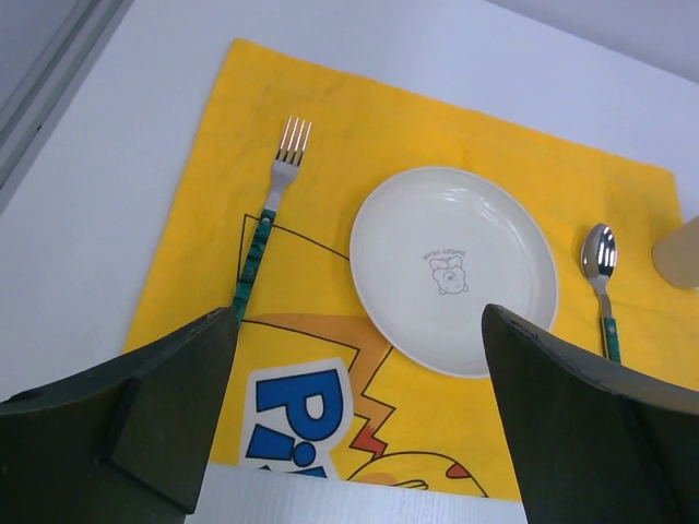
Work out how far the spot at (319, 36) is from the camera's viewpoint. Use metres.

0.472

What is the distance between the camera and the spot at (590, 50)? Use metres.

0.586

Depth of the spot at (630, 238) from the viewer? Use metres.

0.469

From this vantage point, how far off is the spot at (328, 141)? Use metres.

0.419

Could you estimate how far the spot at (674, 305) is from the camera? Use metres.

0.449

